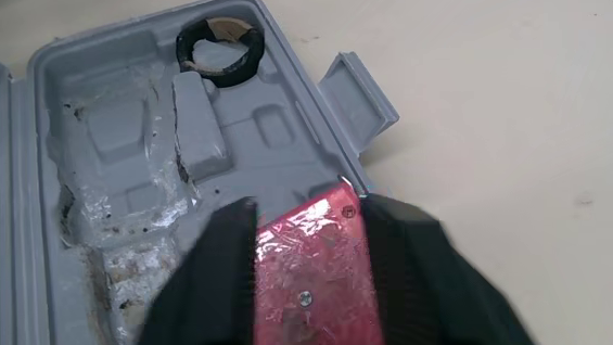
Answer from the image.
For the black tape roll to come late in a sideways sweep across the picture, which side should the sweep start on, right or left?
right

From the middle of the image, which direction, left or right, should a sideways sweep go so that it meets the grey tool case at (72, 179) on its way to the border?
left

